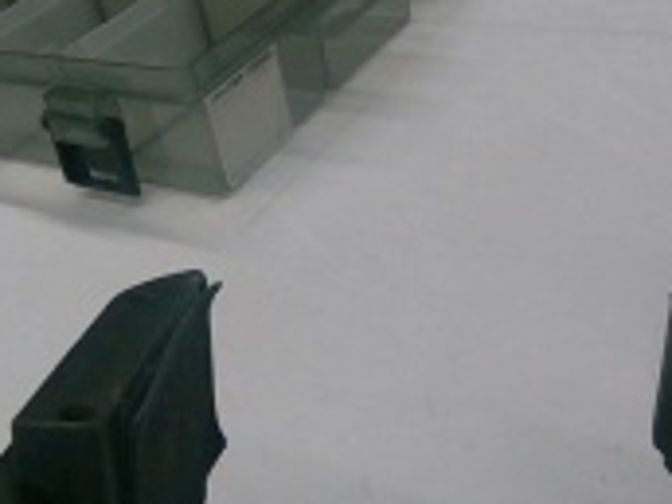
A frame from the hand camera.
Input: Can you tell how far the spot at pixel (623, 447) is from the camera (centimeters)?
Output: 15.7 cm
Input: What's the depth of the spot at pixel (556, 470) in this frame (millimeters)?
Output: 156 mm
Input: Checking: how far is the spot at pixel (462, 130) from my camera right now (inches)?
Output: 10.2 in
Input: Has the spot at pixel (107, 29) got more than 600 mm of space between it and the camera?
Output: no
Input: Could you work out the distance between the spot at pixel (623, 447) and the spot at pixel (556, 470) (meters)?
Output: 0.014 m
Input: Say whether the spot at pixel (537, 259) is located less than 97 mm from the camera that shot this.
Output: no
